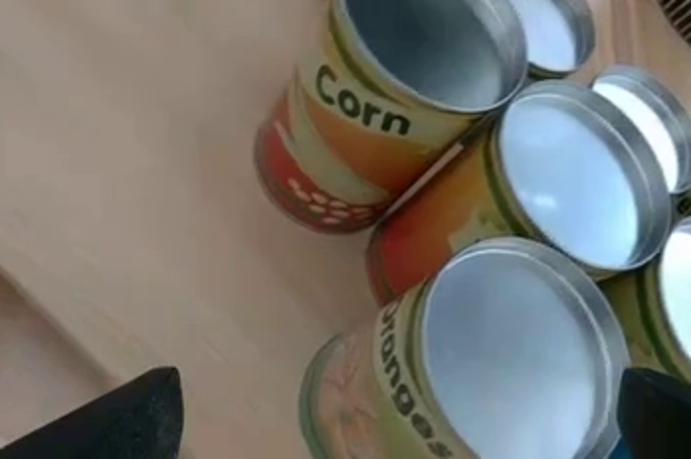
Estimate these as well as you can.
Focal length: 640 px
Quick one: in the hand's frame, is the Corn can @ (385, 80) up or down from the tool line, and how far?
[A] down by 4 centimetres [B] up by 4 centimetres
[B]
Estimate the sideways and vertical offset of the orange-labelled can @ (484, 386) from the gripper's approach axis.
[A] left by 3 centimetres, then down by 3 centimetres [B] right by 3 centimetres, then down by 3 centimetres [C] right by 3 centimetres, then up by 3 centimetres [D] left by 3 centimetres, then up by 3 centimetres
[B]
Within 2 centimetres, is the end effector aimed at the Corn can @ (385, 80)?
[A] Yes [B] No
[B]
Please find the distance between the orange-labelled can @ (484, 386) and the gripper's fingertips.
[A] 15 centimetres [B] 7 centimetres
[B]
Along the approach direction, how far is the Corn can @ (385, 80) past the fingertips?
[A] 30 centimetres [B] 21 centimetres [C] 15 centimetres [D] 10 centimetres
[D]
